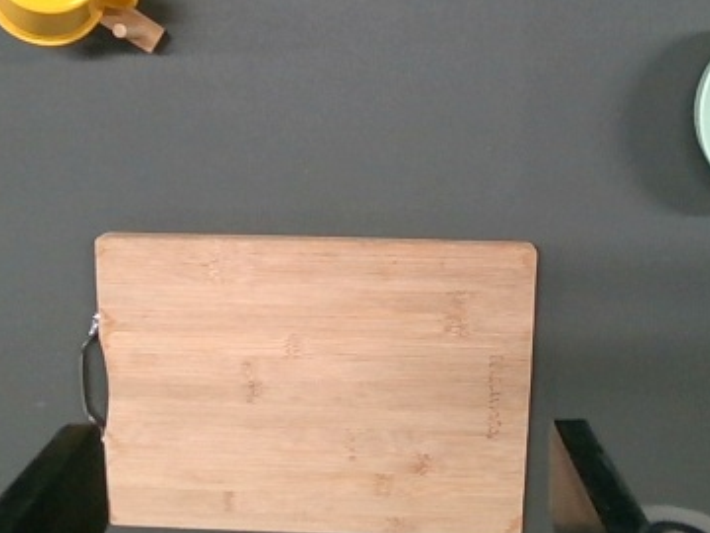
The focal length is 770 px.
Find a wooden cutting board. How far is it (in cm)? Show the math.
Position in the image: (308, 385)
Opposite edges: (109, 381), (529, 391)
Size in the image = sqrt((529 - 109)^2 + (391 - 381)^2) = 420 px
Actual size ≈ 32.8 cm
Depth = focal length * actual size / size in the image = 770 * 32.8 / 420 = 60.1 cm
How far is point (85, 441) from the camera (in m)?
0.142
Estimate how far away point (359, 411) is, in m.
0.594
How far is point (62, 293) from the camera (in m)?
0.597
